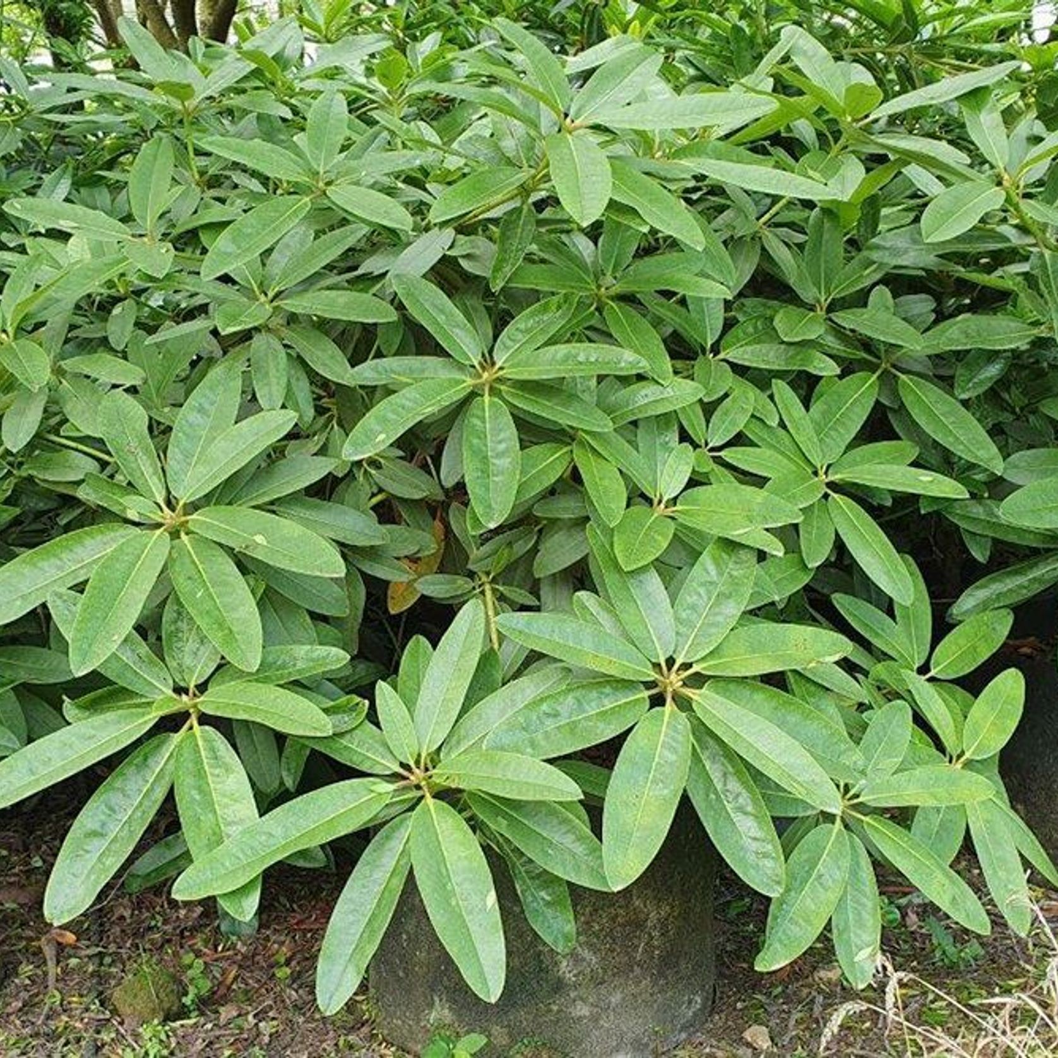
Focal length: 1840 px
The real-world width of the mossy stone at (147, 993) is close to 0.2 ft.
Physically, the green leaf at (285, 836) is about 0.5 ft in length.
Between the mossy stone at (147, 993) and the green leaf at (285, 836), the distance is 1.6 ft.
